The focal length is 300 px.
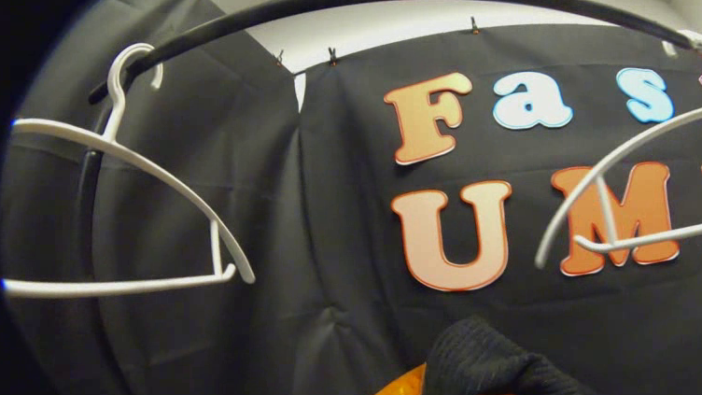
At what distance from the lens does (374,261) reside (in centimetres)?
92.5

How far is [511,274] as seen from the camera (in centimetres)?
66.1

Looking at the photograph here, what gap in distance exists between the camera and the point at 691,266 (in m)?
0.39

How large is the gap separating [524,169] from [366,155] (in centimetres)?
49.9

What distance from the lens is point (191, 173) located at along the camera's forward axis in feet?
1.99

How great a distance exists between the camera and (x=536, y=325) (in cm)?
59.1

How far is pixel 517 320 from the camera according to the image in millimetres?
621

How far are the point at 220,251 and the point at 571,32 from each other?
1.36 meters

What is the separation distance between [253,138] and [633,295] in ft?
3.91

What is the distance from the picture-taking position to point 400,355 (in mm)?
838

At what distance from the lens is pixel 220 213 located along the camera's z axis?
26.97 inches

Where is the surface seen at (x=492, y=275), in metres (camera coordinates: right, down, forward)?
(0.369, 0.238, 0.702)

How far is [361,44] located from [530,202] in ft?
3.45

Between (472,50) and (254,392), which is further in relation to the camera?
(472,50)

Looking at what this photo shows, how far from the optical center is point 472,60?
0.86 m

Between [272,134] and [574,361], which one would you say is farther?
[272,134]

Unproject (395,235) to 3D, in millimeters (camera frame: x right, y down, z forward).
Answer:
(132, 130, 882)

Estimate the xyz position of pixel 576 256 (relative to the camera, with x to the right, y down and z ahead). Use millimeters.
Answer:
(553, 162, 573)

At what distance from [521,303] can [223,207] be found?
804 mm

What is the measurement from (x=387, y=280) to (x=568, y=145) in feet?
2.33
